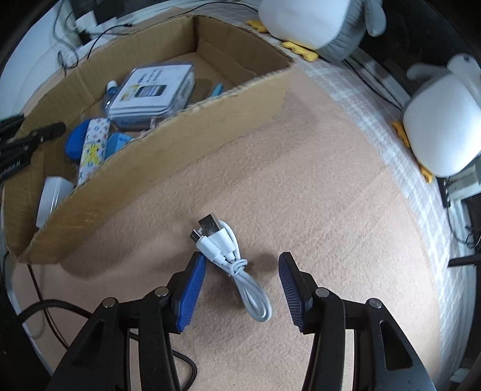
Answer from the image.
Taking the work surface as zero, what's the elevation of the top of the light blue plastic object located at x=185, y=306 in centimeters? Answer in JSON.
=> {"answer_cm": 5.7}
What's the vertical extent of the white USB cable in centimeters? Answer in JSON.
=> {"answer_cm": 1.7}
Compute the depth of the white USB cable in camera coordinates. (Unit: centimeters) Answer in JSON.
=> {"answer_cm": 11.4}
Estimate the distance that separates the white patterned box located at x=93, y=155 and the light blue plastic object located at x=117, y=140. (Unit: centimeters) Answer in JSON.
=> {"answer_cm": 2.9}
